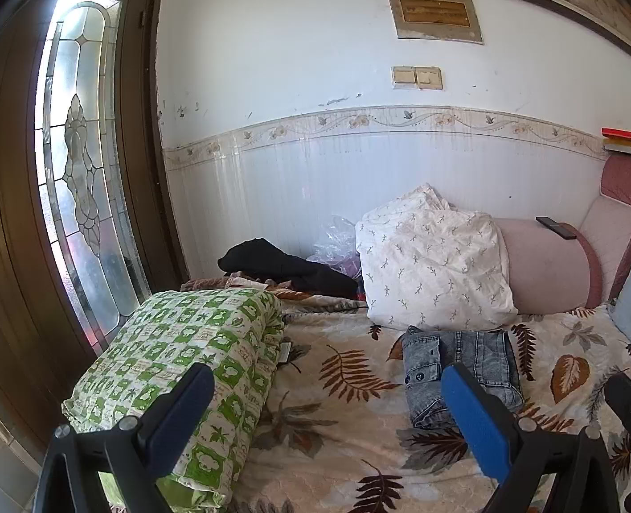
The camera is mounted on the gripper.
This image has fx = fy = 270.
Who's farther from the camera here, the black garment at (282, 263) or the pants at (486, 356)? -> The black garment
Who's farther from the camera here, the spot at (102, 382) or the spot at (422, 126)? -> The spot at (422, 126)
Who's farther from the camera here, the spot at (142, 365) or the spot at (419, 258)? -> The spot at (419, 258)
